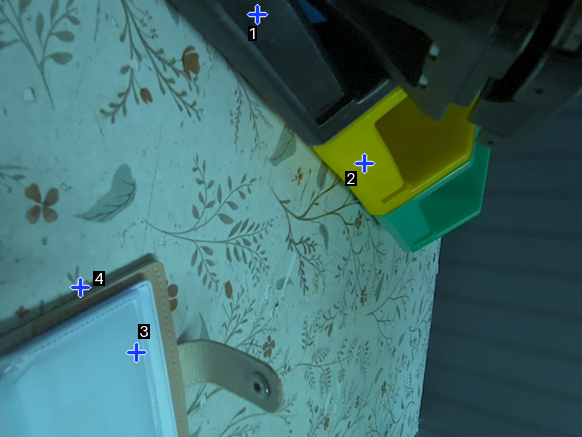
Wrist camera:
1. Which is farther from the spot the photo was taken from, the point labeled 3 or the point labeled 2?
The point labeled 2.
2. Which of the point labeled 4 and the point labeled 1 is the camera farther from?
The point labeled 1.
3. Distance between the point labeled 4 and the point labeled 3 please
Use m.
Around 0.030 meters.
